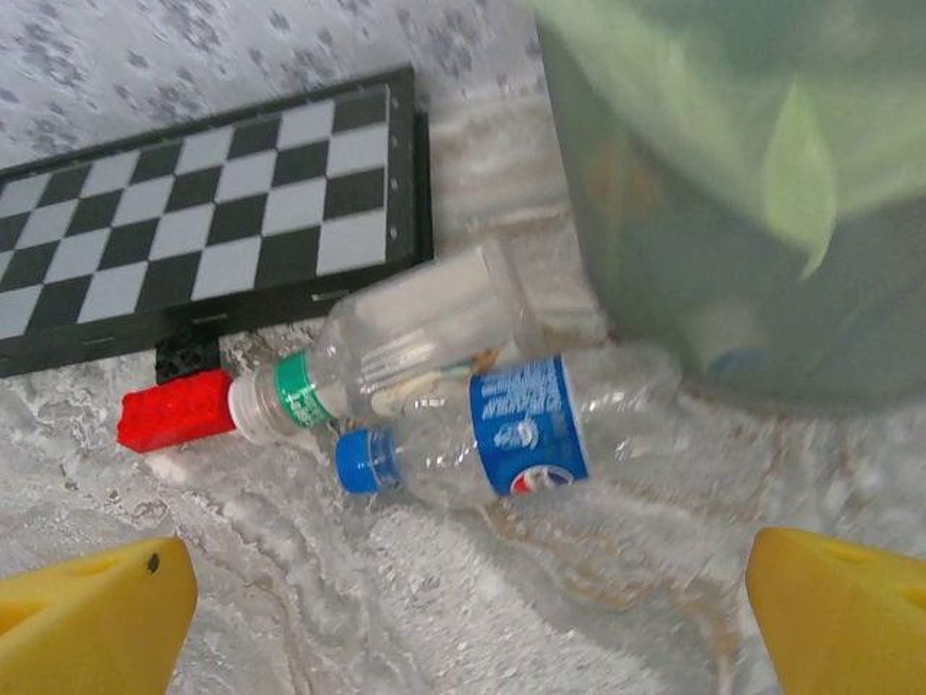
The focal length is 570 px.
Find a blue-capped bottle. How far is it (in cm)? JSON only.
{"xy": [547, 423], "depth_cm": 22.6}
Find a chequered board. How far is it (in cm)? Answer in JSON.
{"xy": [271, 199], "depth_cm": 36.2}
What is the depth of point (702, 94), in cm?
12.6
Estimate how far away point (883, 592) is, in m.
0.068
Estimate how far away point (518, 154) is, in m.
0.392
